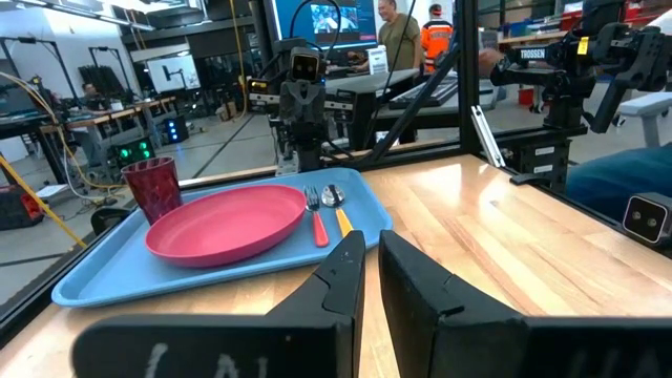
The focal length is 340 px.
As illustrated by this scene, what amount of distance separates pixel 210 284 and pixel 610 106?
78.5 cm

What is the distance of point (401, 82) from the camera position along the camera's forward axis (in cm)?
111.9

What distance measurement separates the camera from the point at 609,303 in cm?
30.8

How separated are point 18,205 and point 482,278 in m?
4.378

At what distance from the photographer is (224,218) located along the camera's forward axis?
0.602 meters

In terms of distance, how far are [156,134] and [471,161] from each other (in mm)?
5602

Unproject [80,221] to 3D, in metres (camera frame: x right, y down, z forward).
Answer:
(-2.499, 0.284, 3.255)

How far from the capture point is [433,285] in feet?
0.228

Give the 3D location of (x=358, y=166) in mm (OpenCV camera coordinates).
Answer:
(45, -57, 765)

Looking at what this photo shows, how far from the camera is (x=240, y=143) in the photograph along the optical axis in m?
5.147

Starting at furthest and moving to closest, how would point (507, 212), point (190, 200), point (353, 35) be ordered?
point (353, 35) > point (190, 200) > point (507, 212)

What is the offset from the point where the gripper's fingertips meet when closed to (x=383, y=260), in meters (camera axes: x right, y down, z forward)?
(0.003, 0.000, -0.014)

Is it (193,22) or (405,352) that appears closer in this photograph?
(405,352)

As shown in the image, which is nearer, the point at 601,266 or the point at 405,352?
the point at 405,352

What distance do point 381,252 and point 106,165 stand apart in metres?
5.127

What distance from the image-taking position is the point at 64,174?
3975mm

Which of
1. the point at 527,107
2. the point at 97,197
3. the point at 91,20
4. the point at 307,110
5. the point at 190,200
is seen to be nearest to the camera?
the point at 307,110

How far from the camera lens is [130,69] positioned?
5399 mm

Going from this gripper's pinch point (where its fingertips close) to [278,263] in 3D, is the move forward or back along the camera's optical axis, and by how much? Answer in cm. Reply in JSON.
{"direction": "forward", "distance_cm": 30.4}

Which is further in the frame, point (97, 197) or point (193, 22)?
point (193, 22)

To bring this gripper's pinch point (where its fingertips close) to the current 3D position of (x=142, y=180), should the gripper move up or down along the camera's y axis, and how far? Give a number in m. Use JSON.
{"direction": "up", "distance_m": 0.039}

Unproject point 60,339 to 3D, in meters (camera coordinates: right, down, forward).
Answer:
(-0.309, 0.164, 0.373)

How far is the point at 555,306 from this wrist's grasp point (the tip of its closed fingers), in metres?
0.296

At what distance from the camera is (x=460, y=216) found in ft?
1.656

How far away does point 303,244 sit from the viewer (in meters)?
0.492

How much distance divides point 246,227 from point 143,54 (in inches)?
235.47

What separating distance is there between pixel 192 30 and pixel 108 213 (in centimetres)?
556.8
